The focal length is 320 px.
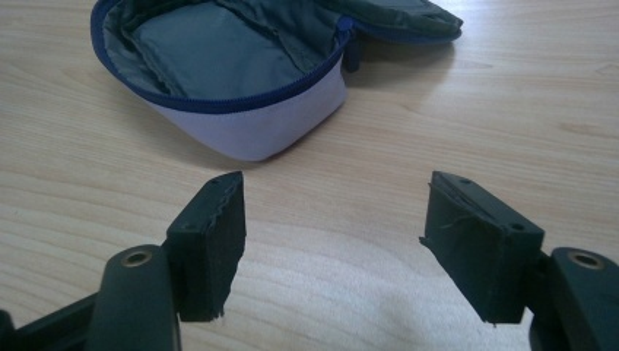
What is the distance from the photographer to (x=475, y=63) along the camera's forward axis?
22.7 cm

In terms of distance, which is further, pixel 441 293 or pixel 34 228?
pixel 34 228

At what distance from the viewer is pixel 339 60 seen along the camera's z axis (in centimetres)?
18.8

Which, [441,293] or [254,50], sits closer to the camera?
[441,293]

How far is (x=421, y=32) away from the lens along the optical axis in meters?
0.202

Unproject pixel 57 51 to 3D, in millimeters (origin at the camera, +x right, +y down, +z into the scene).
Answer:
(-239, -117, 300)

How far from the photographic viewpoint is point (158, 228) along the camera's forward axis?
17.5cm

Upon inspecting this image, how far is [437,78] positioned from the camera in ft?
0.730

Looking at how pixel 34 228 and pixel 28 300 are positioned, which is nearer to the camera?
pixel 28 300

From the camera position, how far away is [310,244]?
0.160 metres

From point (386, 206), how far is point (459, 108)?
89 mm

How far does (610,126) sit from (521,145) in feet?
0.174

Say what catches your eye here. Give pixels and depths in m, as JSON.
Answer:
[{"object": "pouch", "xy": [221, 66], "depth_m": 0.244}]

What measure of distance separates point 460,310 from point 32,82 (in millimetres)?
362

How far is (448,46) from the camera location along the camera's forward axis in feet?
0.793

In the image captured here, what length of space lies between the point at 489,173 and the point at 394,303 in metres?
0.090

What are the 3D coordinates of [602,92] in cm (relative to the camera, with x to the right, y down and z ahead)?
(18.4, -5.2, 19.8)

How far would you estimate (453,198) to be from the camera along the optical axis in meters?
0.081
